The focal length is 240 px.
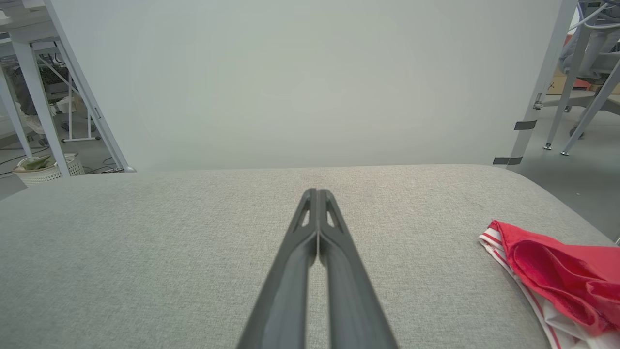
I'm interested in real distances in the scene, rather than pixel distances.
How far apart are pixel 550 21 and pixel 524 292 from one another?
0.543 metres

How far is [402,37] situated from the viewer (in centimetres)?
50.1

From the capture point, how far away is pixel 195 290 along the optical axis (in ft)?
0.781

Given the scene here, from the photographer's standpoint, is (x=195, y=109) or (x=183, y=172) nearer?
(x=183, y=172)

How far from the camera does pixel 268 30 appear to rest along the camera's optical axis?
1.769 feet

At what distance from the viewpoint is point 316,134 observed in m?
0.649

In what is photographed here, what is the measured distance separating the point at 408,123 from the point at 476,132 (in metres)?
0.165

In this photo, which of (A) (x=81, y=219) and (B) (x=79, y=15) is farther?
(B) (x=79, y=15)

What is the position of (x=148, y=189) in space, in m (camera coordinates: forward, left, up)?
(0.430, 0.294, -0.029)

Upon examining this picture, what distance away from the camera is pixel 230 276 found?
249 mm

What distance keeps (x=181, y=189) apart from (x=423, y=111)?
0.553m

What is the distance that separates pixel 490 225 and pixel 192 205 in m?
0.403

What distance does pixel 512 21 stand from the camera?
1.473ft

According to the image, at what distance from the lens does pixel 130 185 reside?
0.455 meters

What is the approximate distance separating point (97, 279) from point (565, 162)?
1.976 m

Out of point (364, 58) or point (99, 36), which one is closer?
point (364, 58)

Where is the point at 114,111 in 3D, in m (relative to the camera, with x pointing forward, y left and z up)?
(0.736, 0.621, 0.200)

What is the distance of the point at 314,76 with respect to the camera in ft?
1.884

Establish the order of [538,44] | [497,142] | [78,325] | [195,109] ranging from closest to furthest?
[78,325]
[538,44]
[497,142]
[195,109]

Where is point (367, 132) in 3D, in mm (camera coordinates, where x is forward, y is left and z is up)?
(620, -153, 109)

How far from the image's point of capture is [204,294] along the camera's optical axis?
23.3 centimetres

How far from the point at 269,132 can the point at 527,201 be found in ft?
1.867

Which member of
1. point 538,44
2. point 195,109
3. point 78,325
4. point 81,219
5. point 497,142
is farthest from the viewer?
point 195,109
